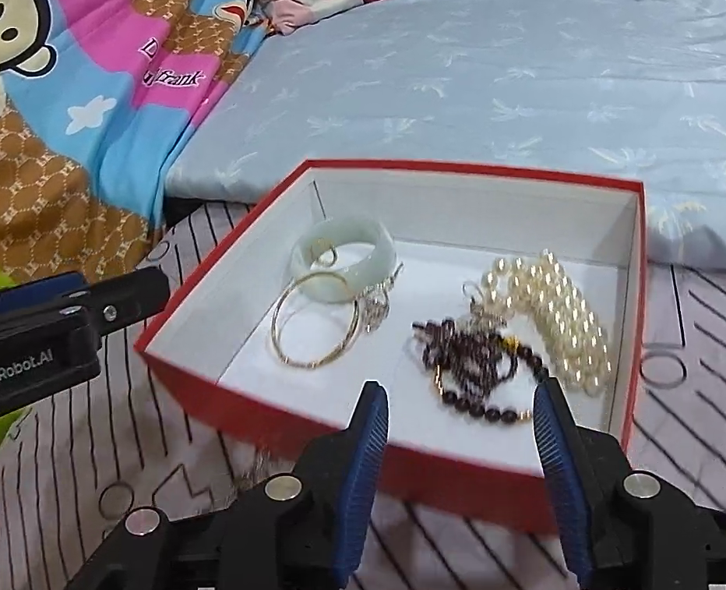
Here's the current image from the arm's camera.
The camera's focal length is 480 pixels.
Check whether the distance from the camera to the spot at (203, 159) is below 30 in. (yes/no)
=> yes
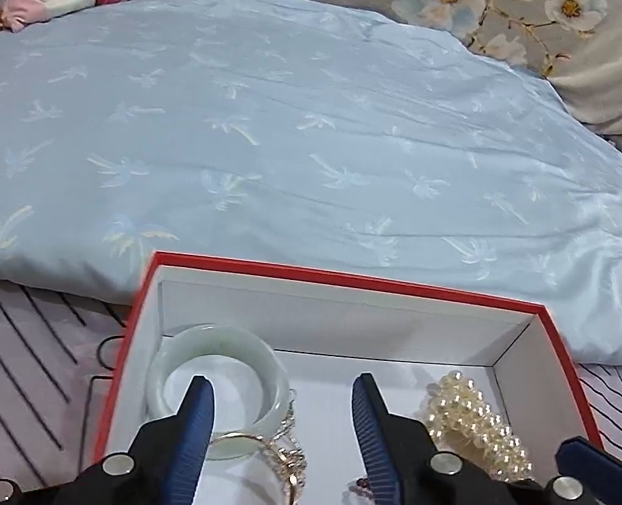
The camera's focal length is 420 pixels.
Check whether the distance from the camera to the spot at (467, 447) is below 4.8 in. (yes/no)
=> no
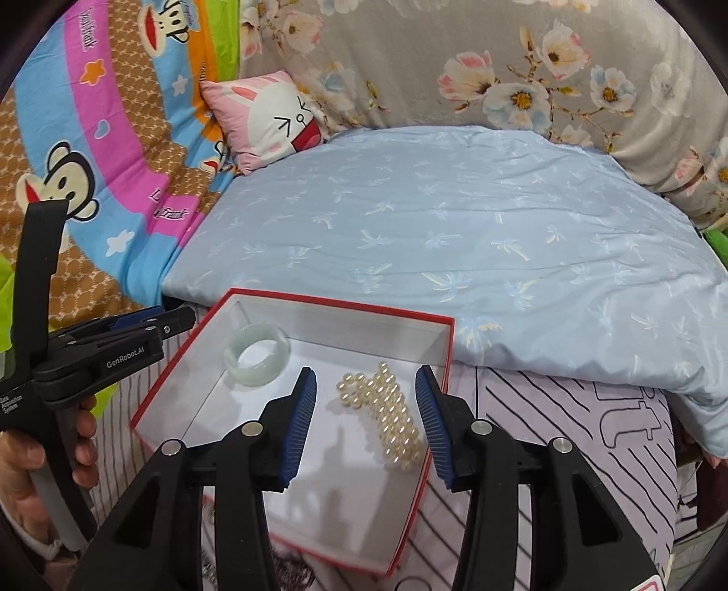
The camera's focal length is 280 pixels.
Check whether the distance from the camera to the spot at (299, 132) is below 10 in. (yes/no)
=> no
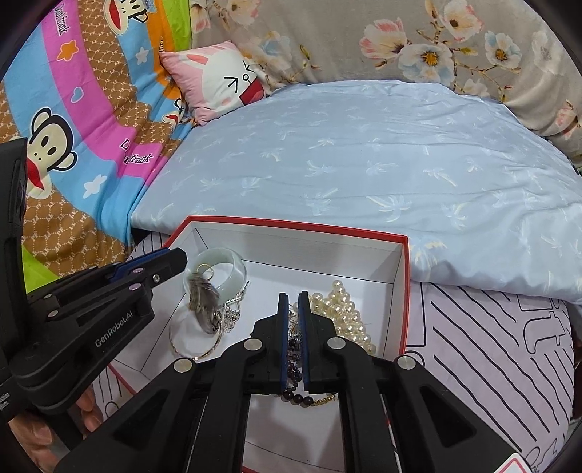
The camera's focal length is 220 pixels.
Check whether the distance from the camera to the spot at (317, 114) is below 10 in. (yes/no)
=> no
